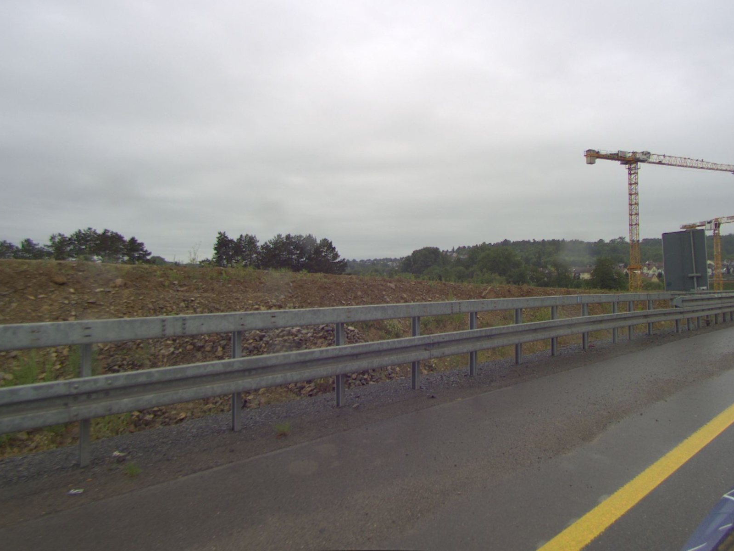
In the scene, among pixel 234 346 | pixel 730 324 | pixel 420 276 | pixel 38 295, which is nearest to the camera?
pixel 234 346

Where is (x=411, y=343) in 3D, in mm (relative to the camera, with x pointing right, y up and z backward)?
(1329, -1973, -13751)

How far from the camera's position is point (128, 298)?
10.1m

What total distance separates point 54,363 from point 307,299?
6.47 m

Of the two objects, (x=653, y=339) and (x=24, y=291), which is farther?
(x=653, y=339)

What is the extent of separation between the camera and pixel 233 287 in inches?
491

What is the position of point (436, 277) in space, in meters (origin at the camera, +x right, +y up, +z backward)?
(3.00, -0.07, -19.65)

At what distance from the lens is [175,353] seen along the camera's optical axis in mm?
8507

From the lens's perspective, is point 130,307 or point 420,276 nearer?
point 130,307

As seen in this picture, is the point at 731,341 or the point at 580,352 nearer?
the point at 580,352

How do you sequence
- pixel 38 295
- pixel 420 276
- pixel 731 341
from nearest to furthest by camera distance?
pixel 38 295, pixel 731 341, pixel 420 276

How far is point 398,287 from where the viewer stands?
16.7 metres

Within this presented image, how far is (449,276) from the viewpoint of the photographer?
2024cm

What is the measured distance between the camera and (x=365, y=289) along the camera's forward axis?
15.2 metres

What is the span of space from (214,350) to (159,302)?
105 inches

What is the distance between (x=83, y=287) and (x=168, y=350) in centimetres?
306

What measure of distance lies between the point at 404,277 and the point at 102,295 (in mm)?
11038

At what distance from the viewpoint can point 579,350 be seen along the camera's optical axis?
9303 mm

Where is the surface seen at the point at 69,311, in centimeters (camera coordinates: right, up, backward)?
(-597, -69, -923)

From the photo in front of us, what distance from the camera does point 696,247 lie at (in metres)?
15.2

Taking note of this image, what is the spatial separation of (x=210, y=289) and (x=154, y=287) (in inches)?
57.3

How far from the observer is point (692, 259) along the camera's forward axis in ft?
50.1

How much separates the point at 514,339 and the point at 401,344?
6.40 m
